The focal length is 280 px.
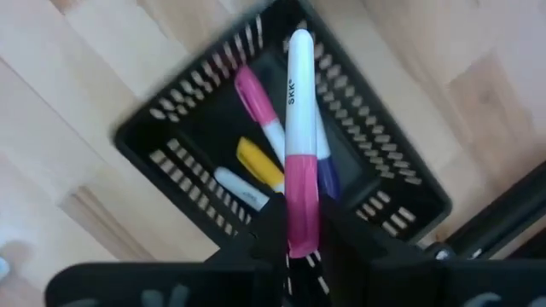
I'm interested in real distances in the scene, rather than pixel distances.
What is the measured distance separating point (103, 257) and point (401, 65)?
24.9cm

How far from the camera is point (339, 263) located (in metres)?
0.08

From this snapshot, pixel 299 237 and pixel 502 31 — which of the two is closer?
pixel 299 237

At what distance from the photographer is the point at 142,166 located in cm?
13.1

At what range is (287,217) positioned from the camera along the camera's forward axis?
9.1 cm

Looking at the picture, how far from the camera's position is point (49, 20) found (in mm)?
164

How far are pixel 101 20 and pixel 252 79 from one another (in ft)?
0.32

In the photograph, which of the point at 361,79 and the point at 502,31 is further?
the point at 502,31

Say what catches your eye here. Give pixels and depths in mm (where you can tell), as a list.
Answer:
- pink-and-white marker [298, 128]: 103 mm
- black mesh basket [171, 128]

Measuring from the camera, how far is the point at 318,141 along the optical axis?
18.0 cm

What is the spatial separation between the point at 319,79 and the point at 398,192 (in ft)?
0.30

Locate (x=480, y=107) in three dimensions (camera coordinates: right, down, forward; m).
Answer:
(0.156, -0.036, 0.207)

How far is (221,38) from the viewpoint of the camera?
129 mm

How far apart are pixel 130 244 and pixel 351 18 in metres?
0.22

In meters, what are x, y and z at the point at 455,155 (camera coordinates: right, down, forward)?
(0.139, 0.000, 0.212)

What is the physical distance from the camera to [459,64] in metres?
0.20

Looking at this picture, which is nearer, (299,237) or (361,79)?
(299,237)

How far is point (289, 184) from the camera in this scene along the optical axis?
99mm
